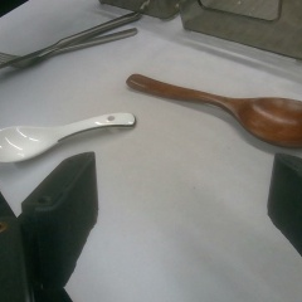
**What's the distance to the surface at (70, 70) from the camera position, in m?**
It's roughly 0.319 meters from the lens.

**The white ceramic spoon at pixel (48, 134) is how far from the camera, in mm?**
The white ceramic spoon at pixel (48, 134) sits about 250 millimeters away.

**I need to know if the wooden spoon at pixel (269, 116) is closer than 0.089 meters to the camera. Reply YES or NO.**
NO.

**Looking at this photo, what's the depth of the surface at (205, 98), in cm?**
Somewhere near 22.6 centimeters.

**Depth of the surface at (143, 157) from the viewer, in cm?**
That's 21.8 centimeters.

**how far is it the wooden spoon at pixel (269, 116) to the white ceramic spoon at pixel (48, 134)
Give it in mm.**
Approximately 187 millimeters.

